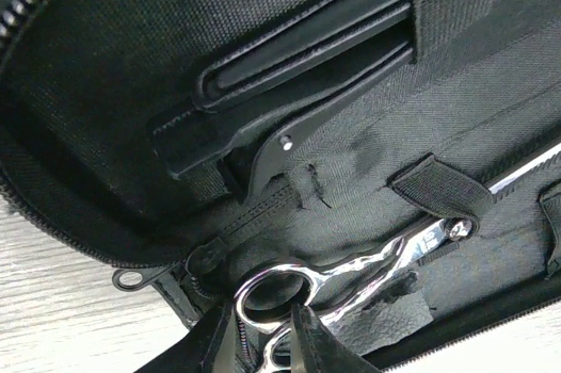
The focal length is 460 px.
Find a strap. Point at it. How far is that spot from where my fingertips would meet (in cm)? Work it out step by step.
Where the fingertips would meet: pixel (259, 310), depth ≈ 14.9 cm
Strap: pixel (434, 188), depth ≈ 14.4 cm
Ahead = object depth - fingertip depth = 14.4 - 14.9 = -0.5 cm
Right of the fingertips ≈ 5.5 cm
Down from the fingertips ≈ -3.9 cm
Distance = √(ahead² + right² + down²) = √((-0.5)² + 5.5² + (-3.9)²) = 6.8 cm
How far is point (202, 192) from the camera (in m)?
0.124
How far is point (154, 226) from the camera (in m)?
0.125
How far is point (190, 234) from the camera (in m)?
0.131
